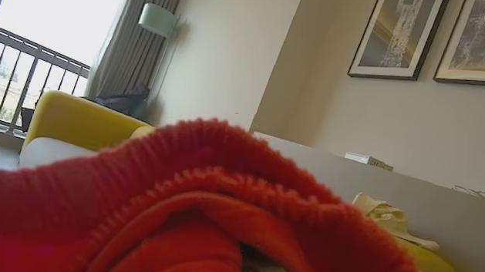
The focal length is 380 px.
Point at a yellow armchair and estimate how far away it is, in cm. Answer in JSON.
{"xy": [72, 120], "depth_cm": 236.8}
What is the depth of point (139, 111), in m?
3.16
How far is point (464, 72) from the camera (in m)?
1.49
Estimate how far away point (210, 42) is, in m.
2.68
